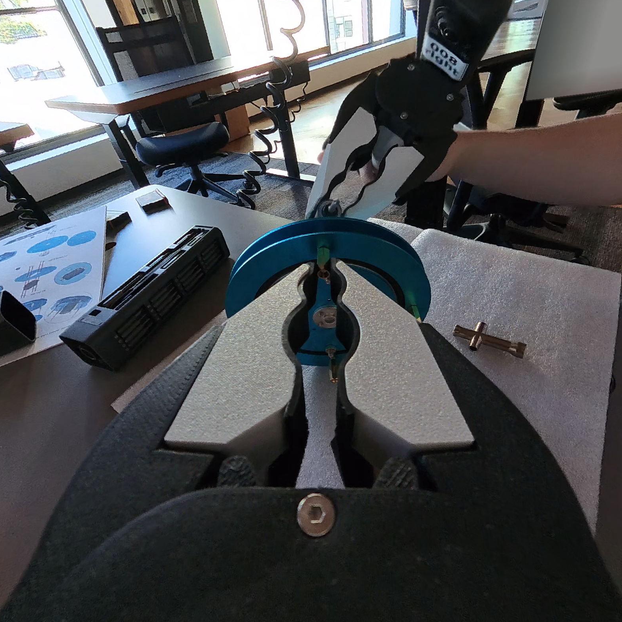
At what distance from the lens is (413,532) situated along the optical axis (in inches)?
1.95

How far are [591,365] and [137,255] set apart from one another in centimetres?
46.9

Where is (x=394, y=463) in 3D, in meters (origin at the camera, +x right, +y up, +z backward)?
(0.016, -0.028, -0.061)

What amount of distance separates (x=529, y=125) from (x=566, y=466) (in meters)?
1.585

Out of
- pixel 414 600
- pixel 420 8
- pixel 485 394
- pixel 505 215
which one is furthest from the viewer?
pixel 505 215

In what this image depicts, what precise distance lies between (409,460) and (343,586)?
0.025m

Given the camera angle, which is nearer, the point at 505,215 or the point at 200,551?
the point at 200,551

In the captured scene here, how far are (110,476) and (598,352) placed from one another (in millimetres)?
270

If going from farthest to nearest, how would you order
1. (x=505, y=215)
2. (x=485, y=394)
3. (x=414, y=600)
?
(x=505, y=215)
(x=485, y=394)
(x=414, y=600)

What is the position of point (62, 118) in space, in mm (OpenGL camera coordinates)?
(-2112, 1664, -2751)

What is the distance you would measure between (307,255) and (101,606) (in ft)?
0.429

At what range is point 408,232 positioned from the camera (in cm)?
34.0

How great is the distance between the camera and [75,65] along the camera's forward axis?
2.649 meters

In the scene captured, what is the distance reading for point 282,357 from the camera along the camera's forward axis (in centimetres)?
8.6

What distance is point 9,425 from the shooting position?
10.04 inches

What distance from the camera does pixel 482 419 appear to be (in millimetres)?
68

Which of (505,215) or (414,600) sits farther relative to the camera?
(505,215)

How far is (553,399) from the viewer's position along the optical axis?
18.9cm

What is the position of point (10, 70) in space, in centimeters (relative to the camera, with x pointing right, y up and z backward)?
(-224.0, 181.0, -240.5)

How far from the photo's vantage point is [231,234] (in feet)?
1.364

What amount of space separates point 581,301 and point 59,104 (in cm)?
190.8

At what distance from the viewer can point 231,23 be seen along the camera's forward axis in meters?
3.403
